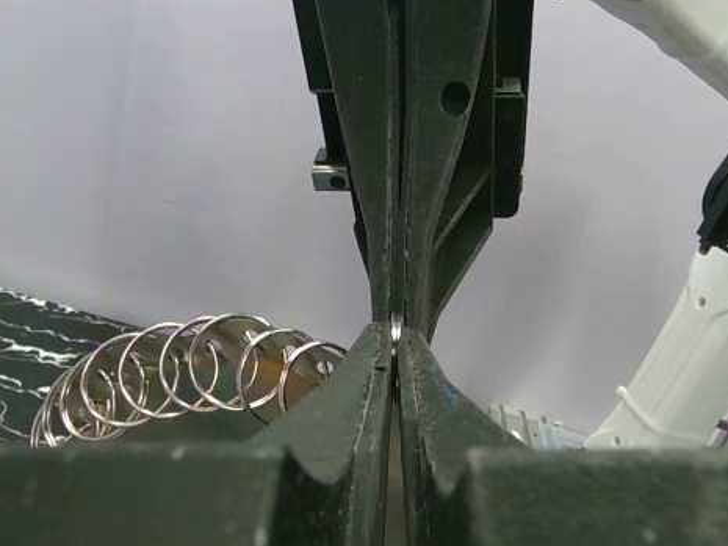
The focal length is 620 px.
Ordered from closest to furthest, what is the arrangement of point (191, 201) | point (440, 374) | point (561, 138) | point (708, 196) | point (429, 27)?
point (440, 374)
point (429, 27)
point (708, 196)
point (561, 138)
point (191, 201)

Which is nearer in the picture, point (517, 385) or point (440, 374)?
point (440, 374)

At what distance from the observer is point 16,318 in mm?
696

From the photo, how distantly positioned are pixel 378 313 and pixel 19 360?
1.916 ft

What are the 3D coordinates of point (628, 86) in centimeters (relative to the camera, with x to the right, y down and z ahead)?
(27.2, -19.1, 60.9)

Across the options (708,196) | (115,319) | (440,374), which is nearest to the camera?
(440,374)

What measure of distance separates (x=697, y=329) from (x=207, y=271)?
0.531 meters

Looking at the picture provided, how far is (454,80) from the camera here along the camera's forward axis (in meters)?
0.166

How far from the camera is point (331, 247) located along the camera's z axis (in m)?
0.708

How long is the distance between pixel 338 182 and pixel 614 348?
0.602 m

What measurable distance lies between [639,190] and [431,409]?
640mm

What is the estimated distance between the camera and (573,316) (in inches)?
28.38

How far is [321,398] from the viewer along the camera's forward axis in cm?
9.7

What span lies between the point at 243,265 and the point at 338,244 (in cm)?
11.7

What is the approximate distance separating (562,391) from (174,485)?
2.596 feet

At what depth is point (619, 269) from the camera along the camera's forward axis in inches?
27.13

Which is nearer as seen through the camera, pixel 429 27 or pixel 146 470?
pixel 146 470

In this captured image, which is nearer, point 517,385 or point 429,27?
point 429,27

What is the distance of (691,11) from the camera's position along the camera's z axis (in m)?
0.274

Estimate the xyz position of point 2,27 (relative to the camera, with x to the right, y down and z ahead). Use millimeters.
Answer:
(-378, -257, 656)

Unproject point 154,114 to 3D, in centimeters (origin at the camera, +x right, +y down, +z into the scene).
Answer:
(-22.4, -17.0, 66.8)

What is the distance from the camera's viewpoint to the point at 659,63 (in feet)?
1.956

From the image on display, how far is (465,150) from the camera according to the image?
0.201 meters
